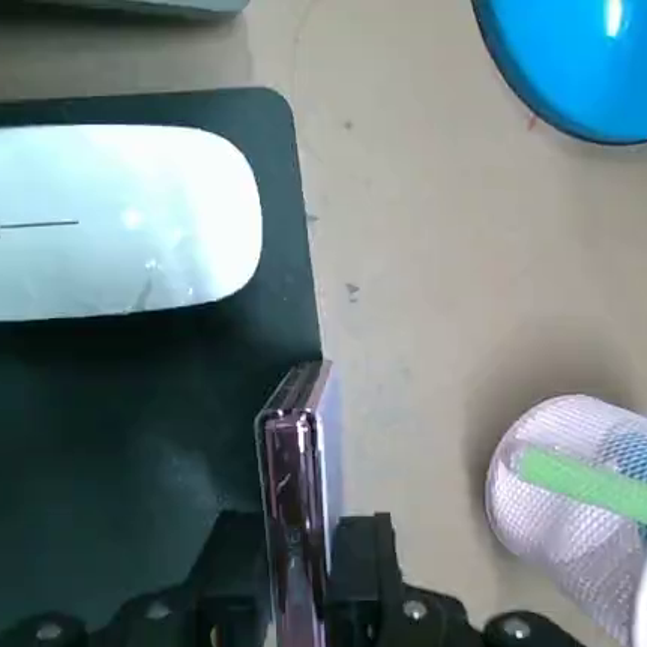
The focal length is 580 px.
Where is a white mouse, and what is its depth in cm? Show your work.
Pixel: (72, 222)
Endpoints: (67, 126), (79, 316)
Apparent span = √((79 - 67)² + (316 - 126)²) = 190 px
True span ≈ 5.6 cm
Distance = focal length · true span / apparent span = 580 · 5.6 / 190 = 17.1 cm
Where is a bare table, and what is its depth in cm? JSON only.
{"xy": [425, 300], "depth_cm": 23.6}
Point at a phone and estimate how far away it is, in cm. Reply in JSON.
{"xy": [294, 526], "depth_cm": 12.4}
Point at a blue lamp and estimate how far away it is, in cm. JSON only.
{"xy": [638, 59], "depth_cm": 23.0}
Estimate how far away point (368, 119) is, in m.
0.217
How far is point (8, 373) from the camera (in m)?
0.199
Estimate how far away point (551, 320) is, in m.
0.253
